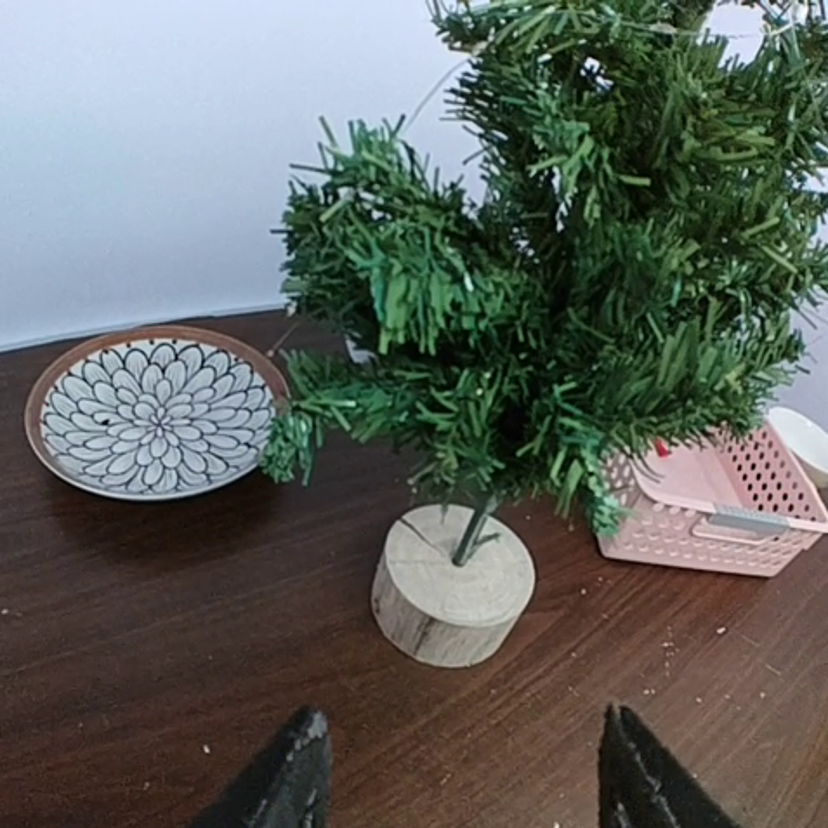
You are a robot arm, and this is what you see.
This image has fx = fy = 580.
<question>As seen in the frame, should the stump be carried up or down to reach the patterned bowl located at (x=153, y=412)?</question>
<answer>Up.</answer>
<question>Horizontal direction for moving the stump to the pink perforated basket located at (x=681, y=502)? (left/right)</question>
<answer>Right.</answer>
<question>For the stump to end up at the patterned bowl located at (x=153, y=412), does it shift right or left?</question>
<answer>Left.</answer>
